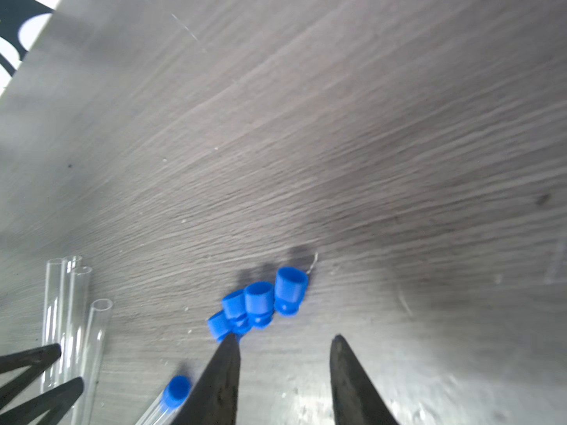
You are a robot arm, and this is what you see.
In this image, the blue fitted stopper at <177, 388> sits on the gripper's left.
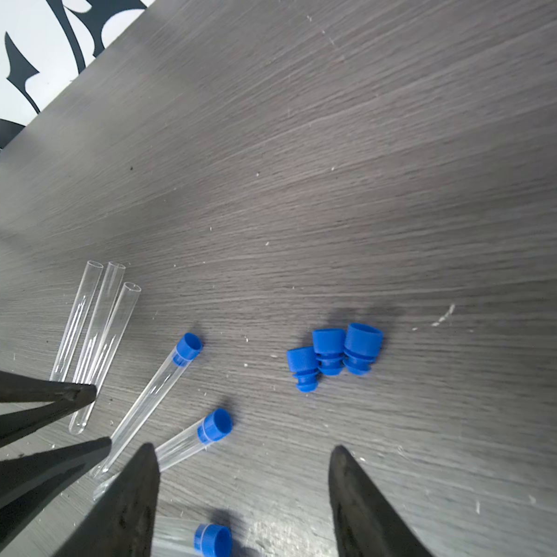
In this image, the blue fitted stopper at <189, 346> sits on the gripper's left.
